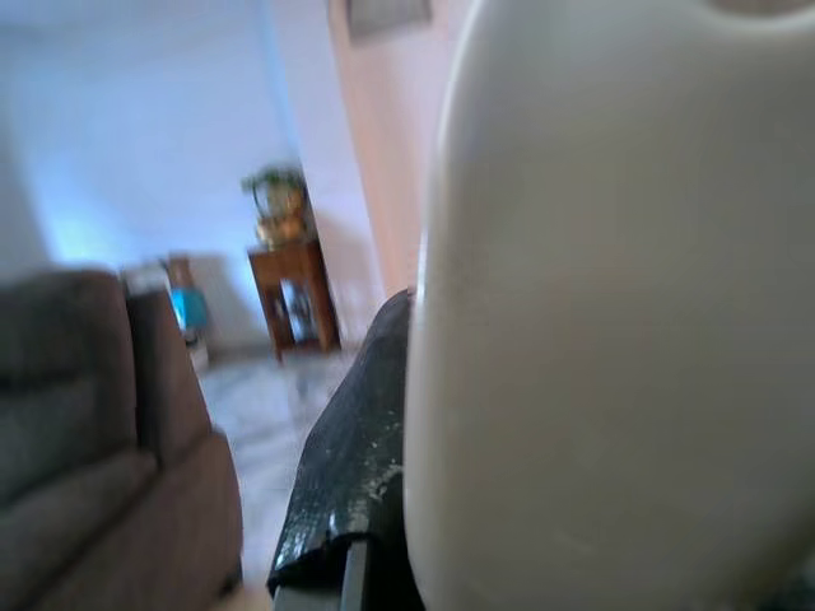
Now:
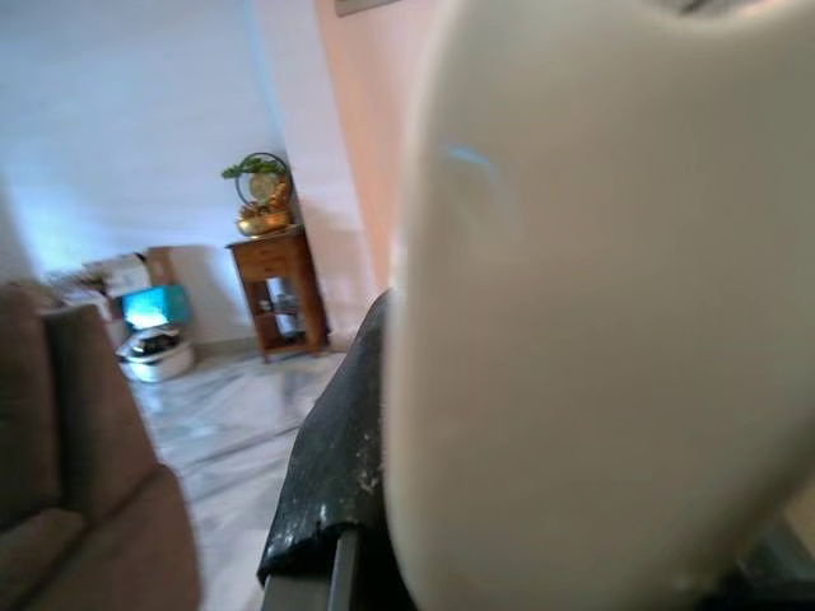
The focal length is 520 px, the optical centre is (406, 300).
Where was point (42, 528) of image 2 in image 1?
[128, 463]
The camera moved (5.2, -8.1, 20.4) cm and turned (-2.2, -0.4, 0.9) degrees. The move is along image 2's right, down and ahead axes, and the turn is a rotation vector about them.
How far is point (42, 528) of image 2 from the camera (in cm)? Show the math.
Same point in image 1: (128, 463)
Lens distortion: small
With the camera's turn undone = (128, 463) rotated by (2.2, 0.4, -0.9) degrees = (138, 445)
Parallax in x = 138 - 42 = 96 px
Pixels from centre = 138 - 406 = -268 px
Depth = (focal length × move right - pixels from centre × move ahead) / parallax = (520 × 5.2 - (-268) × 20.4) / 96 = (2704 - (-5467.2)) / 96 = 8171.2 / 96 = 85.1 cm
